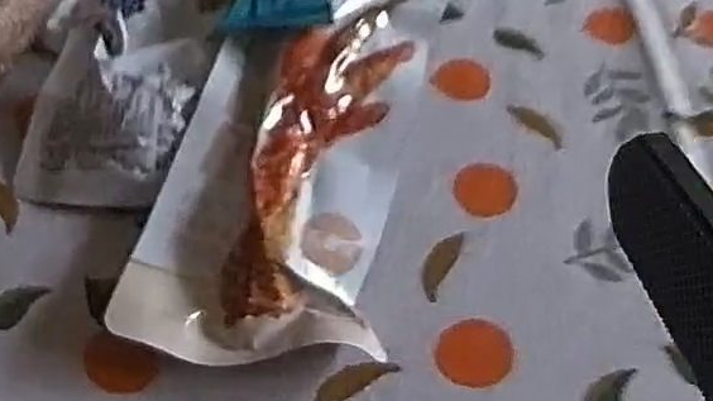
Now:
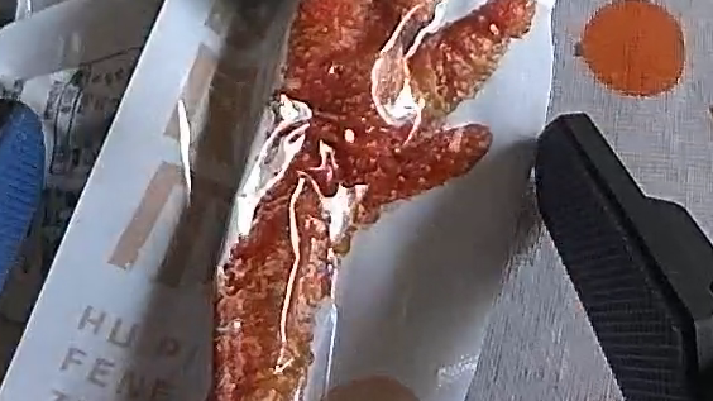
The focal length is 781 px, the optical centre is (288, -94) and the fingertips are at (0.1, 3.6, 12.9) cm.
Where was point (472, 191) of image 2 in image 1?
[381, 133]
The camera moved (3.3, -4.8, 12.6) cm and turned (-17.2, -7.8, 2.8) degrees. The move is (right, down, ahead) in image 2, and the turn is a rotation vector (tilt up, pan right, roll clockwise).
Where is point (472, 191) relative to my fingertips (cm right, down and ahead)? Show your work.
Same point in image 1: (381, 133)
Lens distortion: large, but it has little effect on this depth
With the camera's turn undone = (381, 133) rotated by (17.2, 7.8, -2.8) degrees = (491, -112)
Shift in y = -112 - 191 = -303 px
Pixels from centre = -112 - (-94) = -18 px
Depth = (focal length · move down - pixels from centre · move ahead) / shift = (781 · (-4.8) - (-18) · 12.6) / (-303) = (-3748.8 - (-226.8)) / (-303) = -3522 / (-303) = 11.6 cm
Right of the camera ≈ 2.9 cm
Down from the camera ≈ 4.5 cm
From the fingertips = (right, down, depth) - fingertips = (2.9, 4.5, 11.6) - (0.1, 3.6, 12.9) = (2.8, 0.9, -1.3) cm
Is that point where the fingertips would close? maybe
